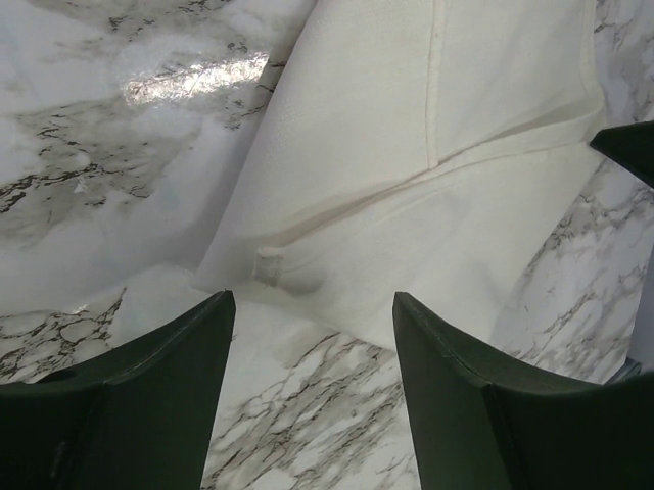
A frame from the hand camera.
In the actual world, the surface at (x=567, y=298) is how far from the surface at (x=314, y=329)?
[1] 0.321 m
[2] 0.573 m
[1]
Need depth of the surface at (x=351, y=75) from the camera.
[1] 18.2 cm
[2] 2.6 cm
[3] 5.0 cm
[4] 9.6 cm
[1]
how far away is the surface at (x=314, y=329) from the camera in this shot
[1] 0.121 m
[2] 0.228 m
[2]
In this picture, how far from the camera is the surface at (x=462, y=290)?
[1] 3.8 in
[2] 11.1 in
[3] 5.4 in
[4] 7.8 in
[2]
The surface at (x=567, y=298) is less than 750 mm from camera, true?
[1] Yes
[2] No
[1]
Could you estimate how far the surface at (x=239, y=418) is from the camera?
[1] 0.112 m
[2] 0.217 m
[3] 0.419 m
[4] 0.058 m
[2]
